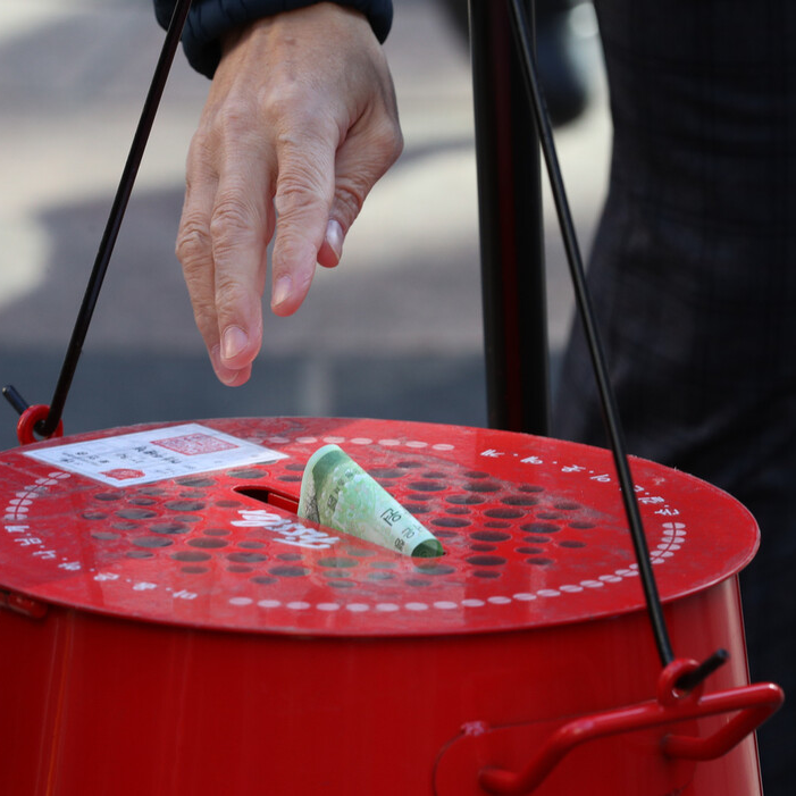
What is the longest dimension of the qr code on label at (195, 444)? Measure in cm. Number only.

3.4

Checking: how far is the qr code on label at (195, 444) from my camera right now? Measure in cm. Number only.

83.2

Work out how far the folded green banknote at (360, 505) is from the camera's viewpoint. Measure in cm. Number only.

71.5

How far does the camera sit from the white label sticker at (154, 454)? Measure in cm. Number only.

81.4

